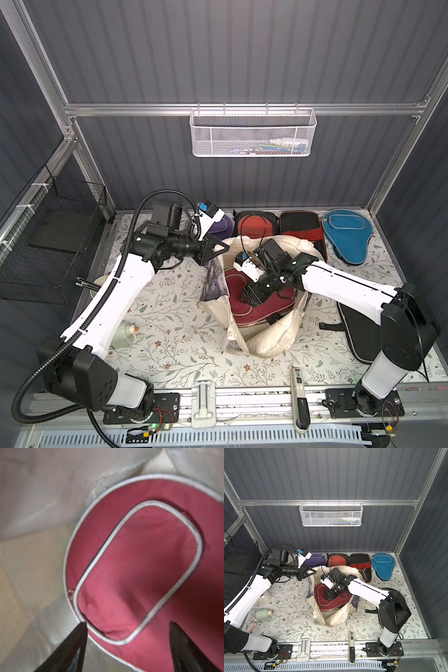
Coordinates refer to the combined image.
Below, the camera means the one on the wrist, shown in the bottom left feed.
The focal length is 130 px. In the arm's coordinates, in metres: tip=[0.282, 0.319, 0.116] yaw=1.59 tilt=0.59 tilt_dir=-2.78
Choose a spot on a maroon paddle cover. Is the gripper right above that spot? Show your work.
Maroon paddle cover: pixel (140, 557)
Spot straight below the gripper: (138, 613)
Offset right in the image: about 0.002 m
Offset up in the image: about 0.055 m
Image right, in the arm's axes = (cos(yaw), sin(yaw)) = (cos(1.59), sin(1.59)) = (-0.019, 1.000)
Image up, in the arm's axes = (-sin(yaw), cos(yaw)) = (-1.000, -0.019)
Move = offset right * image right + offset up * image up = 0.002 * (-0.019, 1.000) + 0.055 * (-1.000, -0.019) = (-0.055, 0.001) m
New position = tip + move = (0.282, 0.319) + (-0.055, 0.001) = (0.227, 0.320) m
Length of the move = sqrt((-0.055)^2 + 0.001^2) = 0.055 m
Lined up (within 0.02 m)? 0.055 >= 0.02, so no
